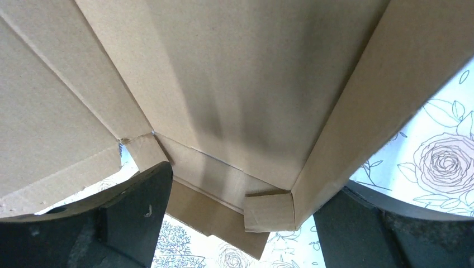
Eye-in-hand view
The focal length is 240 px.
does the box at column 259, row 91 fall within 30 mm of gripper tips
No
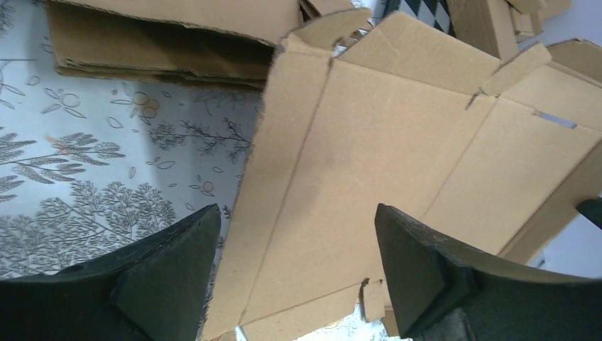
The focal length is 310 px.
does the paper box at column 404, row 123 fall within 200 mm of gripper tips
Yes
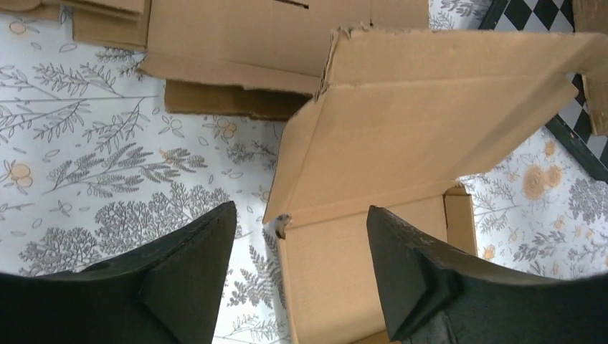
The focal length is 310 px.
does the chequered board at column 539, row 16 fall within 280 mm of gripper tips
No
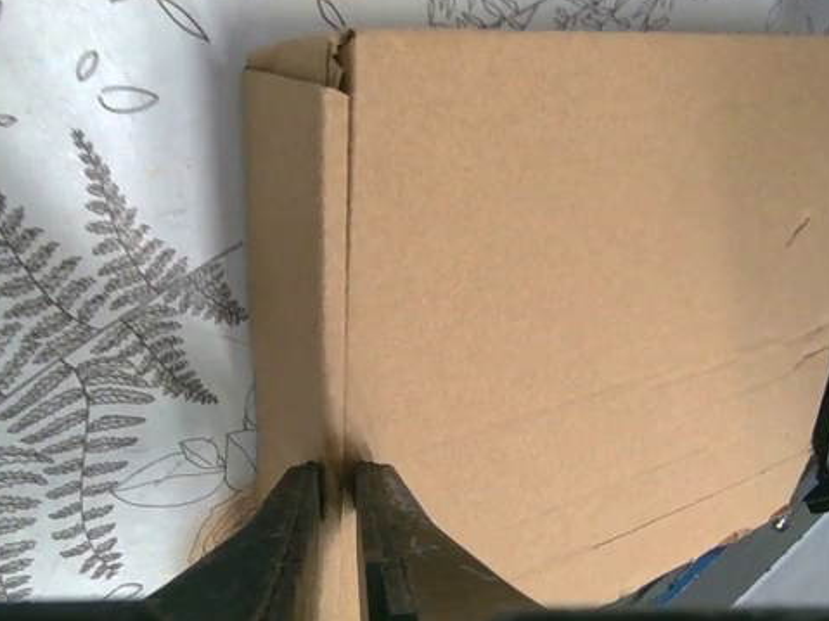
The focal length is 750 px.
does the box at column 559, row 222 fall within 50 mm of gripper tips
No
